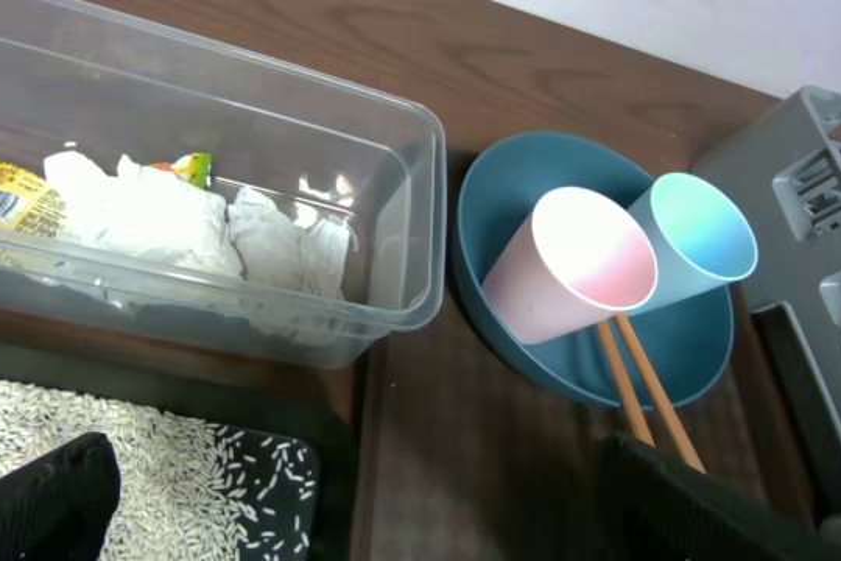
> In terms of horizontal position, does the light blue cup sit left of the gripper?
No.
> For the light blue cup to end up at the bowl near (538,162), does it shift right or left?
Left.
